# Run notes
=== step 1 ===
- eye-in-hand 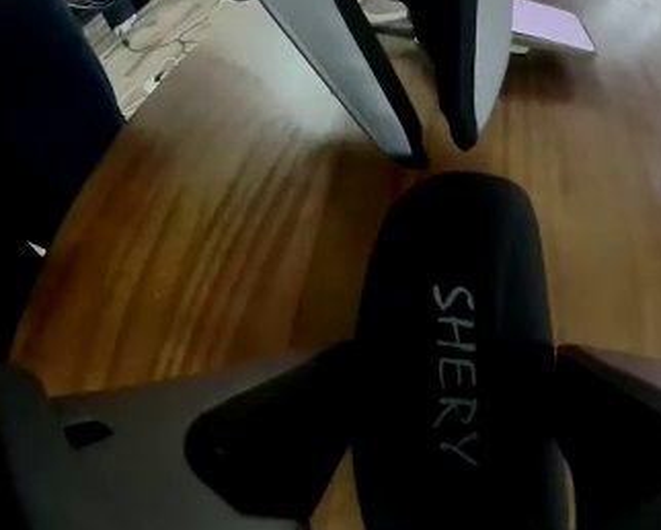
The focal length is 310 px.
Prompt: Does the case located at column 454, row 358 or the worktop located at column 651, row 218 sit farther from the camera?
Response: Measured from the camera, the farther of the case located at column 454, row 358 and the worktop located at column 651, row 218 is the worktop.

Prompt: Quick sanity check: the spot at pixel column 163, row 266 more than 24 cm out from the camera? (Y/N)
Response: N

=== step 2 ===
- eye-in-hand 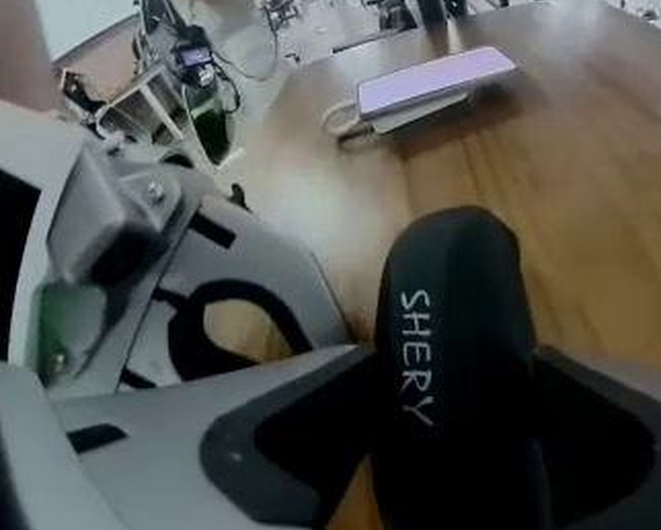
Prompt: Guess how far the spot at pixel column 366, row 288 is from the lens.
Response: The distance from the camera to the spot at pixel column 366, row 288 is 19.7 cm.

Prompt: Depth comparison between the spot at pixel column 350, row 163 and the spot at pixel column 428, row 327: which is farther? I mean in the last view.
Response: Of the spot at pixel column 350, row 163 and the spot at pixel column 428, row 327, the more remote from the camera is the spot at pixel column 350, row 163.

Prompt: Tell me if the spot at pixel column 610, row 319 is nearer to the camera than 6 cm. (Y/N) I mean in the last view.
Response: N

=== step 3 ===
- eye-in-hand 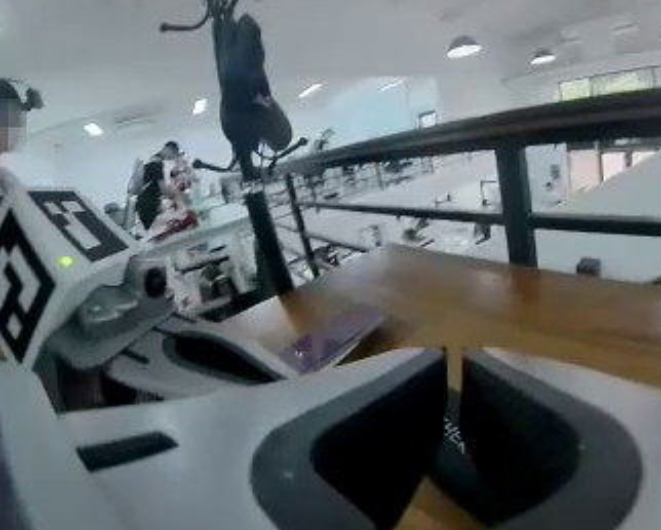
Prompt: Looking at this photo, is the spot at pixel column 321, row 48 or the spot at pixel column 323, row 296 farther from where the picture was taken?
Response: Between the spot at pixel column 321, row 48 and the spot at pixel column 323, row 296, the object deeper in the scene is the spot at pixel column 321, row 48.

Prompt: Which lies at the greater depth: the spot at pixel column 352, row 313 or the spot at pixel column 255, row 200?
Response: Of the spot at pixel column 352, row 313 and the spot at pixel column 255, row 200, the camera is farther from the spot at pixel column 255, row 200.

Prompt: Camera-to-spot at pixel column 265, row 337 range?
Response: The photo places the spot at pixel column 265, row 337 at a depth of 59.3 cm.

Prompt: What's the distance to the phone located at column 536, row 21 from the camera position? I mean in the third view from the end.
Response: The phone located at column 536, row 21 has a depth from the camera of 16.9 cm.

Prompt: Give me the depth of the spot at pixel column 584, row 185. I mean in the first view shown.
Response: The estimated depth of the spot at pixel column 584, row 185 from the camera is 15.1 cm.

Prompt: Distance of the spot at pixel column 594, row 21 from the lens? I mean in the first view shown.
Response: The photo places the spot at pixel column 594, row 21 at a depth of 20.6 cm.

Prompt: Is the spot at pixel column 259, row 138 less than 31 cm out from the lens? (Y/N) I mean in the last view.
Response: N

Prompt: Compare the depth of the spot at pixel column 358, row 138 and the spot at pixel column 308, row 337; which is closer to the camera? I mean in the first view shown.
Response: Comparing the spot at pixel column 358, row 138 with the spot at pixel column 308, row 337, the nearer to the camera is the spot at pixel column 308, row 337.

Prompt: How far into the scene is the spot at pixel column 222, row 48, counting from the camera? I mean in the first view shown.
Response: The estimated depth of the spot at pixel column 222, row 48 from the camera is 26.7 cm.

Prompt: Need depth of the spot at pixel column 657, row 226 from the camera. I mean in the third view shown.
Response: The range from the camera to the spot at pixel column 657, row 226 is 33.3 cm.

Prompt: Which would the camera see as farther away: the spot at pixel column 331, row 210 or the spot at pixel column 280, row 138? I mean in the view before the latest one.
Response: When the spot at pixel column 331, row 210 and the spot at pixel column 280, row 138 are compared by camera distance, the farther is the spot at pixel column 280, row 138.

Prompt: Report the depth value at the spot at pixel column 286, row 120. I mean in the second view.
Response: Measured from the camera, the spot at pixel column 286, row 120 is 40.3 cm away.

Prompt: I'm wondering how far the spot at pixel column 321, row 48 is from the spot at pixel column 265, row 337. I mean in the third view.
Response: The direct distance between the spot at pixel column 265, row 337 and the spot at pixel column 321, row 48 works out to 547.5 cm.

